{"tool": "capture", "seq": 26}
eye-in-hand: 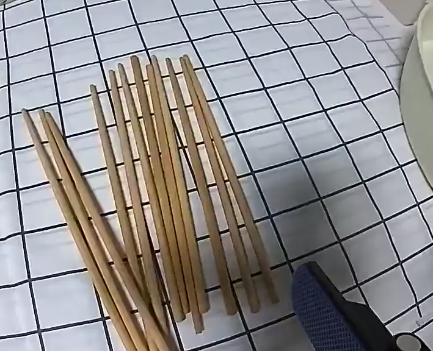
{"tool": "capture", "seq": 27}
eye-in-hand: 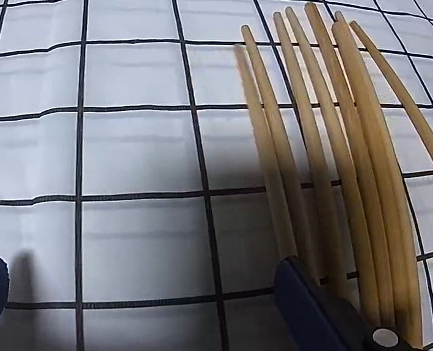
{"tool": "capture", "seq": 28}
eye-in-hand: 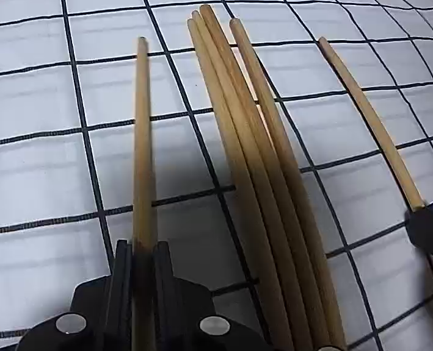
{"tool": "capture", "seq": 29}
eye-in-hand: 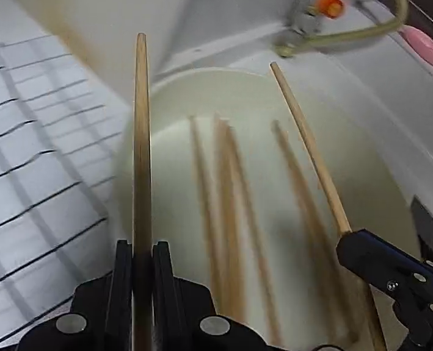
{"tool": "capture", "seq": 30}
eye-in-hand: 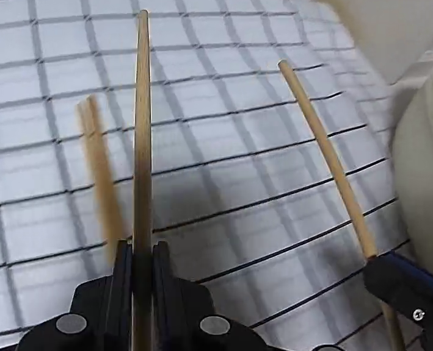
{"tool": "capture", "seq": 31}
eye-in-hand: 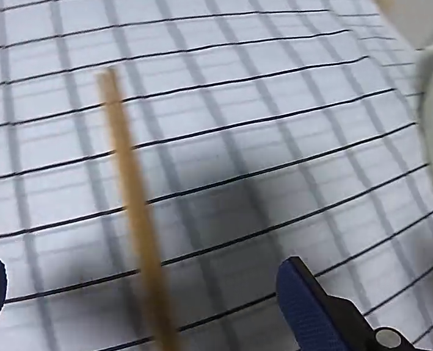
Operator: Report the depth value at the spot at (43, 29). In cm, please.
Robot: 26.6 cm
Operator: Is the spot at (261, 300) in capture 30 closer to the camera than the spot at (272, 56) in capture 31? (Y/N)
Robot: Y
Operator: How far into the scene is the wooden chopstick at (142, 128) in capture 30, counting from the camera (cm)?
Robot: 15.7 cm
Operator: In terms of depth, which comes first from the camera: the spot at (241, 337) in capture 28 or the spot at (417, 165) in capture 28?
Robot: the spot at (241, 337) in capture 28
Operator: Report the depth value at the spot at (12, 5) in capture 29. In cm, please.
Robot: 41.0 cm
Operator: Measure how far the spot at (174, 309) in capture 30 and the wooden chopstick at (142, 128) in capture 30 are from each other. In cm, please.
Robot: 9.3 cm
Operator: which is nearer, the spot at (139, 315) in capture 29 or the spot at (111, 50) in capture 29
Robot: the spot at (139, 315) in capture 29
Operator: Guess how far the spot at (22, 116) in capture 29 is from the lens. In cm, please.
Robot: 31.1 cm
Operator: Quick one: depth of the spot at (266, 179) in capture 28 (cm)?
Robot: 15.6 cm
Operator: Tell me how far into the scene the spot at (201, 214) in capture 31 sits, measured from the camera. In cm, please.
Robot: 23.0 cm
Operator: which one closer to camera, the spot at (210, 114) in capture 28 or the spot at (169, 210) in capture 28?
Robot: the spot at (169, 210) in capture 28
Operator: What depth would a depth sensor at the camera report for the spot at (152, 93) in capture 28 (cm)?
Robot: 16.7 cm
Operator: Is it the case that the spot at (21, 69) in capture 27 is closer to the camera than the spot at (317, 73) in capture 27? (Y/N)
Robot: Y
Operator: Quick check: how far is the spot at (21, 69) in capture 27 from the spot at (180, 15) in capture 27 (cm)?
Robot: 8.6 cm
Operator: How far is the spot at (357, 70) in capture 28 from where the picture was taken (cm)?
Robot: 21.3 cm
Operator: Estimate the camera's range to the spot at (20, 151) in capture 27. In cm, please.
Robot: 13.3 cm
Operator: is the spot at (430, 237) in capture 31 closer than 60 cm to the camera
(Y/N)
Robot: Y
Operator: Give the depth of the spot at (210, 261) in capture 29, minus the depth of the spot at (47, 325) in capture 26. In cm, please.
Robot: 5.5 cm
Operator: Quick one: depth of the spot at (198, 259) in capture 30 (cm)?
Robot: 23.3 cm
